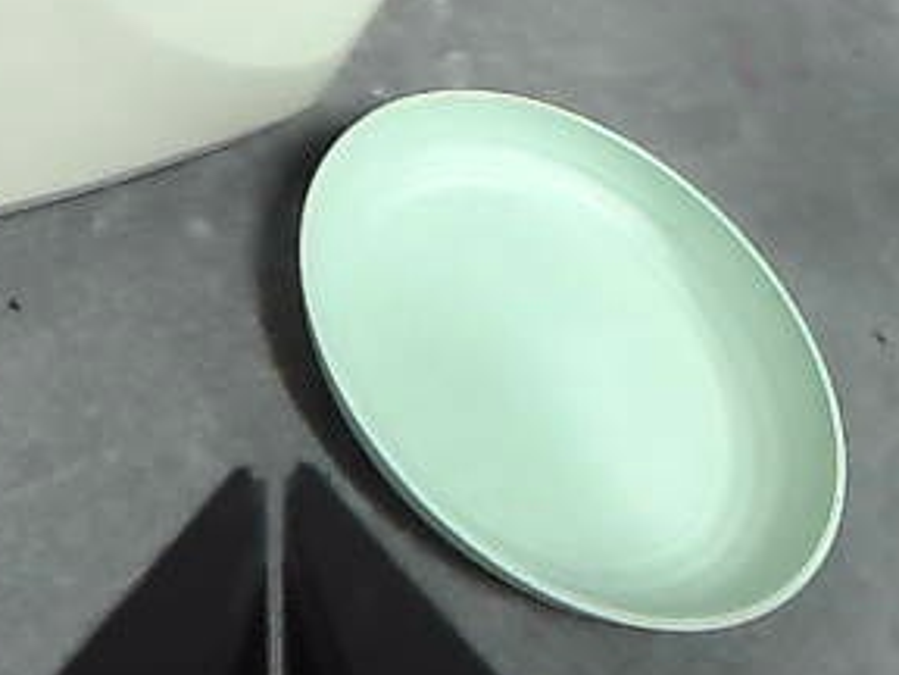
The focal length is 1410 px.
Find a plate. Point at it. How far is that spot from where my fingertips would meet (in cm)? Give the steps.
Where the fingertips would meet: pixel (287, 505), depth ≈ 12.3 cm
Plate: pixel (575, 367), depth ≈ 48.8 cm
Ahead = object depth − fingertip depth = 48.8 − 12.3 = 36.5 cm
Right of the fingertips ≈ 10.2 cm
Down from the fingertips ≈ 4.0 cm
Distance = √(ahead² + right² + down²) = √(36.5² + 10.2² + 4.0²) = 38.1 cm
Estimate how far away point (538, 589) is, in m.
0.402
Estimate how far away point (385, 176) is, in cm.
50.6
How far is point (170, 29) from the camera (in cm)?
37.6
